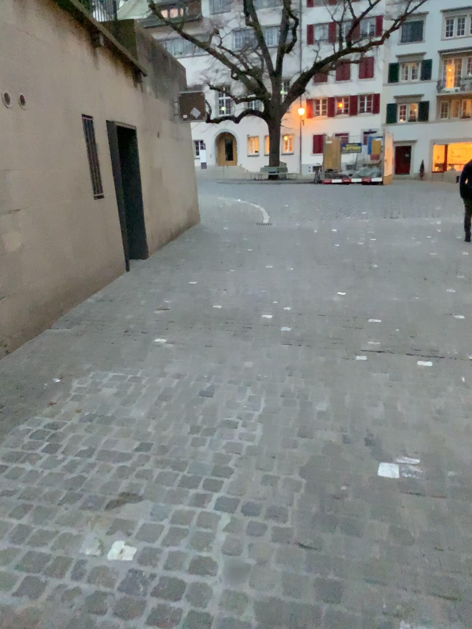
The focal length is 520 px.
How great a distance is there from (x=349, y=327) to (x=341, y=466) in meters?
2.18

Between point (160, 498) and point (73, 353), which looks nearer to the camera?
point (160, 498)

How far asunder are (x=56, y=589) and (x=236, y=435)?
1.17 metres

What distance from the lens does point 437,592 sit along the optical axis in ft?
5.50

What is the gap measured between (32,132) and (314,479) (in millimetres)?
3700

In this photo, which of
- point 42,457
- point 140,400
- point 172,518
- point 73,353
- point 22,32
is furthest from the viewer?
point 22,32

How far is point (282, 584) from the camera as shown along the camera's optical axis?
1706 mm

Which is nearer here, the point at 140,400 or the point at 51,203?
the point at 140,400

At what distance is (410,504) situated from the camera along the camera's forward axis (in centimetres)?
212

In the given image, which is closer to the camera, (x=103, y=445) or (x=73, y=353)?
(x=103, y=445)

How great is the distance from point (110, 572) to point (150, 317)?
3109 millimetres

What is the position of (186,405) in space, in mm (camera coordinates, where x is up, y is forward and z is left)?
(-565, 2994, 278)

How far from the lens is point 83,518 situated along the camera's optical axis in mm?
2014

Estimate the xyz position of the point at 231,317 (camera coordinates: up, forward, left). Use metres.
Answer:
(-0.08, 4.70, 0.04)

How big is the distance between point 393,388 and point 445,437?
23.6 inches

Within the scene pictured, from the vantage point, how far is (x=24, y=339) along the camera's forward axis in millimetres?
4078

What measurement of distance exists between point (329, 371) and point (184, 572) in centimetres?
196

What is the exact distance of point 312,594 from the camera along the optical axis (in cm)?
166

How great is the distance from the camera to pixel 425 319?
4.62 metres

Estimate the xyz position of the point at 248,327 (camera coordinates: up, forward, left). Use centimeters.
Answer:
(-16, 443, -11)

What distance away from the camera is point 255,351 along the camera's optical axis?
3855 mm

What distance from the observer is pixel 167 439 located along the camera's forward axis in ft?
8.55

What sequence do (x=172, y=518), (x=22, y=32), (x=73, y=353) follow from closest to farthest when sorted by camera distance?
(x=172, y=518) → (x=73, y=353) → (x=22, y=32)
